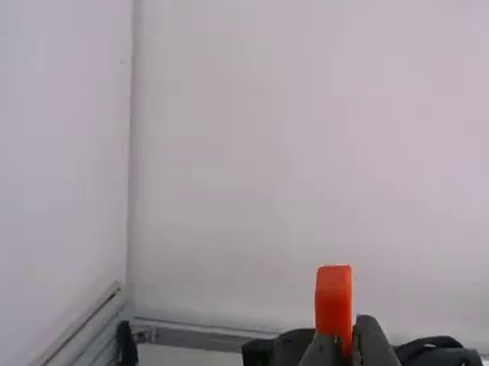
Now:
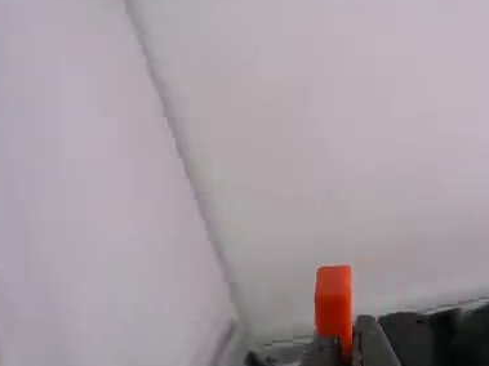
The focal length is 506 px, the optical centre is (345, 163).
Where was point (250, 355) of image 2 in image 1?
[123, 324]
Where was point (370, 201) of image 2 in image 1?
[299, 216]
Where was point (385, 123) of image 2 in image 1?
[341, 148]
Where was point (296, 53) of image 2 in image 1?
[283, 51]
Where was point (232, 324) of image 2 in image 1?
[118, 286]
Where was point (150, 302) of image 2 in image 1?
[45, 237]
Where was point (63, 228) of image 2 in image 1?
out of view
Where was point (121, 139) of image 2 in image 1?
[80, 65]
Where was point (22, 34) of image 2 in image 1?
out of view
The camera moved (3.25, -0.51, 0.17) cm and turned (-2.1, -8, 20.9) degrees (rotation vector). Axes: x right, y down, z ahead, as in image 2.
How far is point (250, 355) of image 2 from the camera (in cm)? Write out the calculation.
Match in image 1: (123, 324)
Lens distortion: small
With the camera's turn undone = (123, 324) rotated by (2.1, 8, -20.9) degrees = (267, 350)
Shift in x = 267 - 250 = 17 px
Pixels from centre = 267 - 345 = -78 px
Depth = (focal length · move right - pixels from centre · move ahead) / shift = (506 · 3.25 - (-78) · 0.17) / 17 = (1644.5 - (-13.26)) / 17 = 1657.76 / 17 = 97.5 cm
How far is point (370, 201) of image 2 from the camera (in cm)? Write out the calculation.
Match in image 1: (299, 216)
Lens distortion: small
With the camera's turn undone = (299, 216) rotated by (2.1, 8, -20.9) degrees = (387, 198)
Shift in x = 387 - 370 = 17 px
Pixels from centre = 387 - 345 = 42 px
Depth = (focal length · move right - pixels from centre · move ahead) / shift = (506 · 3.25 - 42 · 0.17) / 17 = (1644.5 - 7.14) / 17 = 1637.36 / 17 = 96.3 cm
